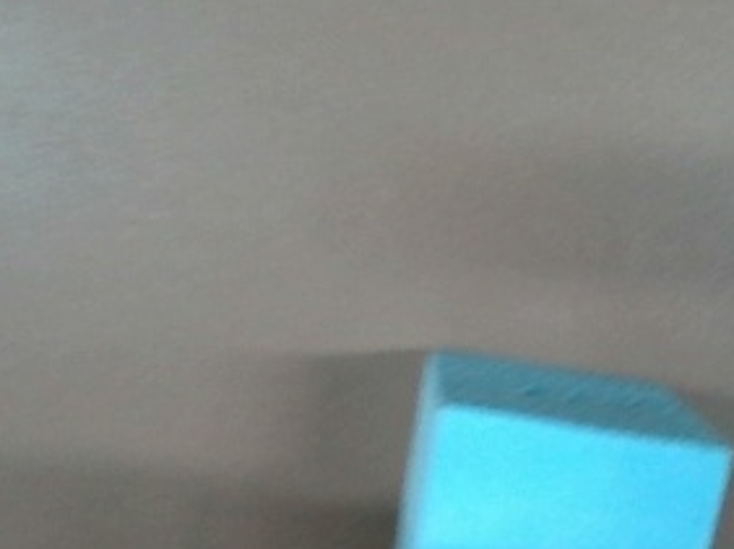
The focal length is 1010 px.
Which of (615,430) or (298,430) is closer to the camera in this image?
(615,430)

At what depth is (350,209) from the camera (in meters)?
0.25

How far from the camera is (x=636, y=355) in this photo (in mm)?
251

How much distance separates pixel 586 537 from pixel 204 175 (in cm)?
12.4

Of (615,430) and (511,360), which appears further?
(511,360)

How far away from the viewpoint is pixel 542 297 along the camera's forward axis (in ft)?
0.82

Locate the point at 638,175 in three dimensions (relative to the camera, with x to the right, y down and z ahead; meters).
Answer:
(0.066, -0.024, 0.246)

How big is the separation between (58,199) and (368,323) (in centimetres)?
8.0

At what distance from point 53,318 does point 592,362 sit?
134 mm

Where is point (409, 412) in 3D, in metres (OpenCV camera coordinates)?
(0.011, 0.035, 0.254)

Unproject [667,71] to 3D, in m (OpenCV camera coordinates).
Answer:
(0.072, -0.048, 0.243)

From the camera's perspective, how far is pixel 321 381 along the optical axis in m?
0.25

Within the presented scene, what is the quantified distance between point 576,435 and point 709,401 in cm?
7.8

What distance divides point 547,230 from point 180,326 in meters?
0.09

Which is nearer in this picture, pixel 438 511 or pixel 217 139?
pixel 438 511

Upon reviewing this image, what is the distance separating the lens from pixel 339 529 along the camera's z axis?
0.26 metres

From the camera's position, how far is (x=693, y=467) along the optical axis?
7.49 inches

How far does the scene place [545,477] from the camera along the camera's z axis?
0.19 meters

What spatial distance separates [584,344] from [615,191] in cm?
3.8

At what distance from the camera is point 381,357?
0.25 meters

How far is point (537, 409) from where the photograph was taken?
0.20 meters
